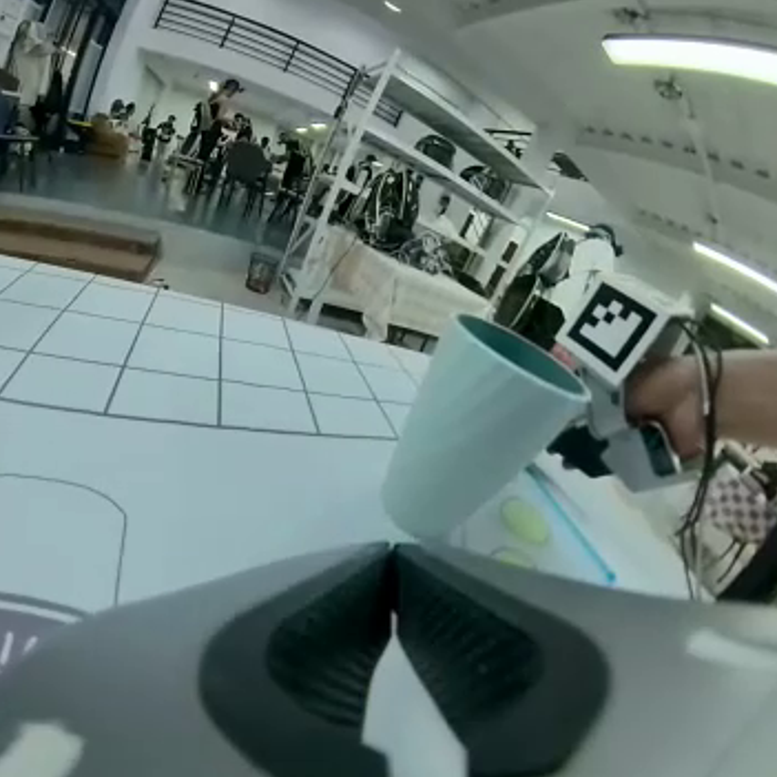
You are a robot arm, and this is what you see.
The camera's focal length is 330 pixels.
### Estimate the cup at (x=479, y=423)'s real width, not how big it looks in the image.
6.5 cm.

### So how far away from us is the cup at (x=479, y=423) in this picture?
14.2 cm.

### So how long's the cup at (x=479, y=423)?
13.1 cm.

